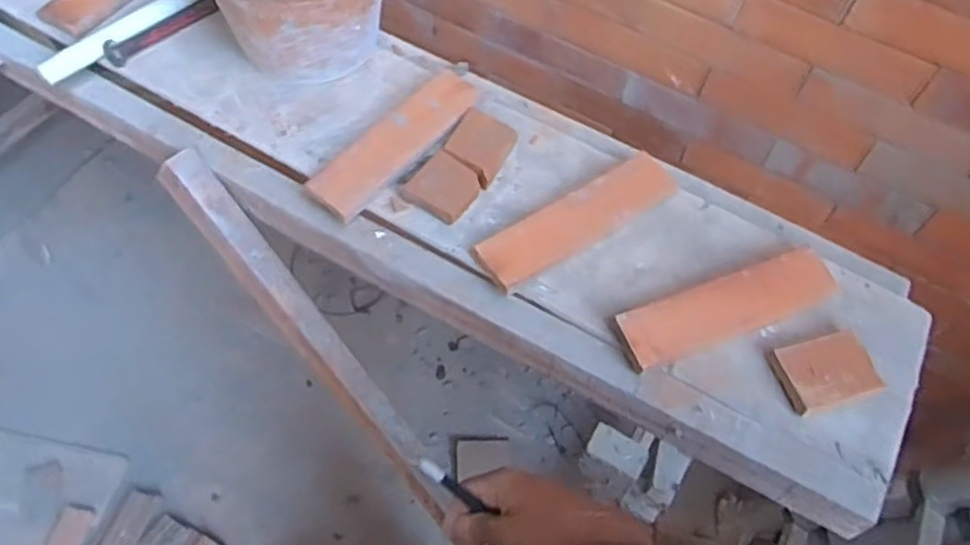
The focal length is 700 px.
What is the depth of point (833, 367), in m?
0.64
